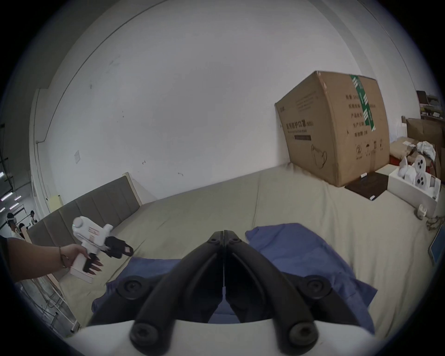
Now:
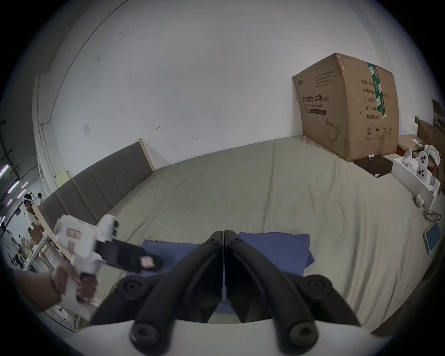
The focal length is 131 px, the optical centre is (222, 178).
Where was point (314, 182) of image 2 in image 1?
[300, 220]
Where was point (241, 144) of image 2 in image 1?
[226, 177]
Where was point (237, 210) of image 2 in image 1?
hidden
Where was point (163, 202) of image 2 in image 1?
[144, 243]
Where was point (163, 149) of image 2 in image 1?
[149, 184]
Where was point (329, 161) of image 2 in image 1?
[318, 191]
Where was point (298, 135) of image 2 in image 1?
[285, 163]
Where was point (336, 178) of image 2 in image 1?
[325, 211]
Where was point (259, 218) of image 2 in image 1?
hidden
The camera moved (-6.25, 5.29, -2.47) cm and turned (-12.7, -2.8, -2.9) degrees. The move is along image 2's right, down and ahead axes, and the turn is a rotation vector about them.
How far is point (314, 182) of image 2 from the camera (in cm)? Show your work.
Same point in image 1: (300, 220)
Lens distortion: too large to triangulate
Estimated depth ≈ 39.3 cm
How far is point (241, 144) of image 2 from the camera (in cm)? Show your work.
Same point in image 1: (226, 177)
Lens distortion: small
Corrected for the turn = (226, 177) rotated by (12.7, 2.8, 2.9) degrees = (233, 148)
Shift in x = 233 − 241 = -8 px, too small to triangulate
Estimated depth ≈ 108.9 cm
